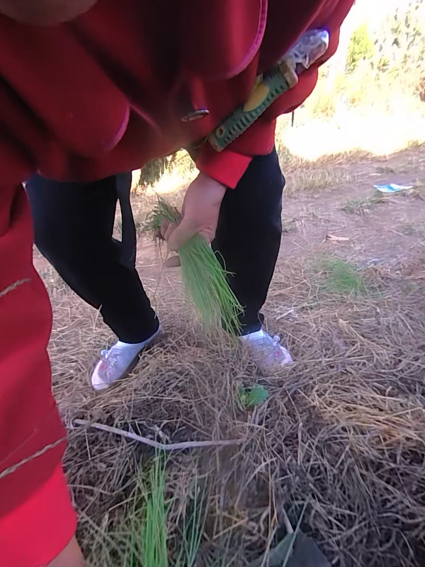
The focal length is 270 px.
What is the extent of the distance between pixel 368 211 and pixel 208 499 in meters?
1.519

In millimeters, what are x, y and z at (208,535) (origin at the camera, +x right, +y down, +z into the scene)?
(-5, 302, 329)

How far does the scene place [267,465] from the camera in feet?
1.224

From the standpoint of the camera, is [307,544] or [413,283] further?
[413,283]

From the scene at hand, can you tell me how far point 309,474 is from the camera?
0.362 m

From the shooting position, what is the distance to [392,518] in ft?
1.034

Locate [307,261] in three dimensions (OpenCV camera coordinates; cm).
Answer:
(38.1, -8.6, 109.7)

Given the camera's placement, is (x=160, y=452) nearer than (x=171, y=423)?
Yes

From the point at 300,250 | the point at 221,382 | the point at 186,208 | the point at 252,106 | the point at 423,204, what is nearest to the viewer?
the point at 252,106

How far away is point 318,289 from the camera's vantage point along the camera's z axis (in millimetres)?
886

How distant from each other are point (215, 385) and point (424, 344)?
46.7 centimetres

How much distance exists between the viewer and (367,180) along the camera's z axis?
6.277ft

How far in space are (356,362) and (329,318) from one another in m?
0.170

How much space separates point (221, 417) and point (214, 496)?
120mm

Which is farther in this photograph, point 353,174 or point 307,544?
point 353,174

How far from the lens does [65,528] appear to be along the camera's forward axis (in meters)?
0.259

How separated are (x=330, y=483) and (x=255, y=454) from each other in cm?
10.0

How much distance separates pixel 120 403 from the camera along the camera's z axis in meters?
0.527

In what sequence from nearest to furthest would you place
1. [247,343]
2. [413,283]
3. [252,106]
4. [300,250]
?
[252,106] → [247,343] → [413,283] → [300,250]

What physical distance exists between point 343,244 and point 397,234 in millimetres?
261

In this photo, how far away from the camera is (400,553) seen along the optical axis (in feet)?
0.952

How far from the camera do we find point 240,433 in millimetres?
446

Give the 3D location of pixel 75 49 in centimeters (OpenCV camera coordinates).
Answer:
(-7.6, -13.0, 15.3)
